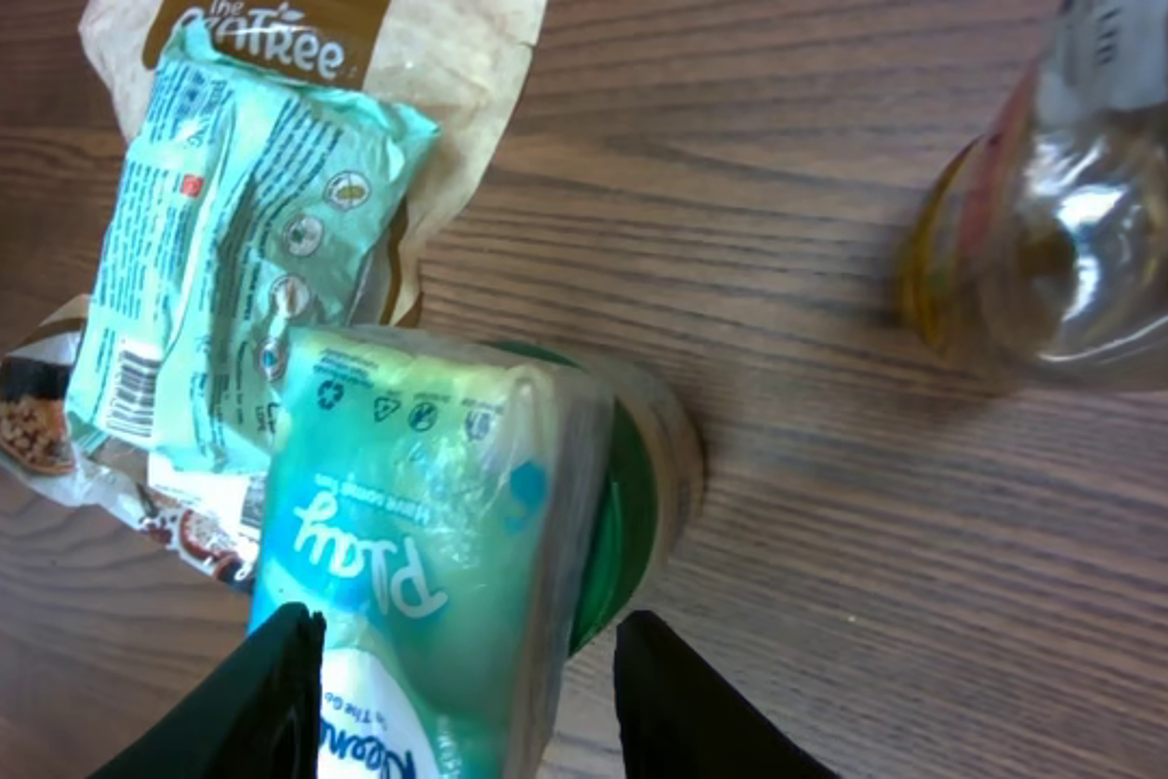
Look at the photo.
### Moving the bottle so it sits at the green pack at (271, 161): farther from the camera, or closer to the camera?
farther

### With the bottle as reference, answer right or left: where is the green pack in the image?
left

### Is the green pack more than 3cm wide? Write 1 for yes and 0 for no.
1

